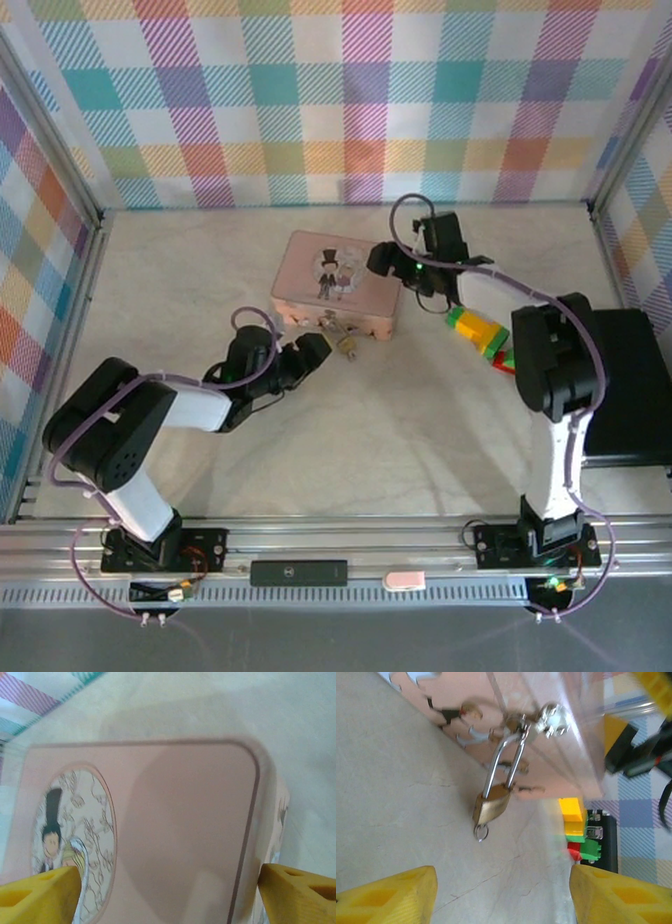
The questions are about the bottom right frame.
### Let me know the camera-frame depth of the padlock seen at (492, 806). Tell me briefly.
Approximately 14.3 cm.

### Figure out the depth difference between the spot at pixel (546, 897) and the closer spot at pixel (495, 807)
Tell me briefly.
The spot at pixel (546, 897) is 14.7 cm farther back.

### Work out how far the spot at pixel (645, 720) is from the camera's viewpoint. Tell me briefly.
Around 66.3 cm.

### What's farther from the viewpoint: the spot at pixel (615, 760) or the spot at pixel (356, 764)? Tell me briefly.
Looks like the spot at pixel (615, 760).

